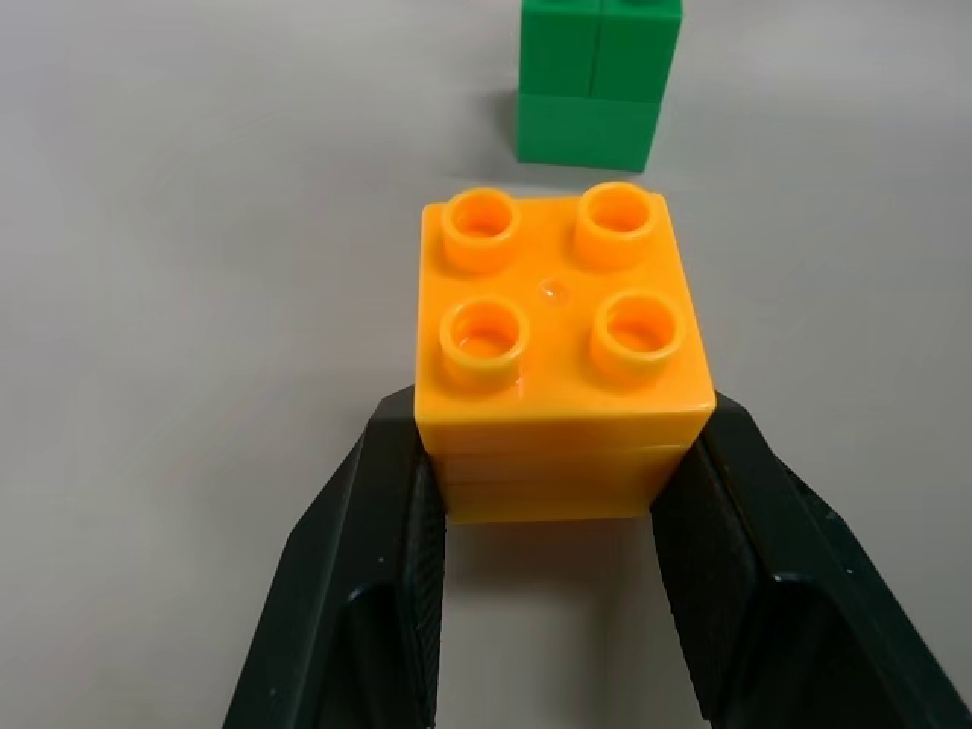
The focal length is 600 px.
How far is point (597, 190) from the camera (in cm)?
7.8
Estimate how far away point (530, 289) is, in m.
0.076
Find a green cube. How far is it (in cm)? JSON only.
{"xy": [562, 129], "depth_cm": 13.7}
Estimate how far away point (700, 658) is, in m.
0.075
